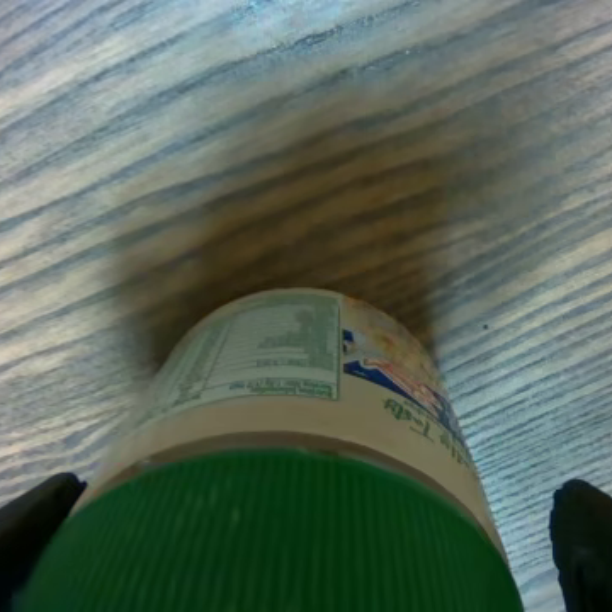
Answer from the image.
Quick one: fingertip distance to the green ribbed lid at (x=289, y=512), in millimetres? 35
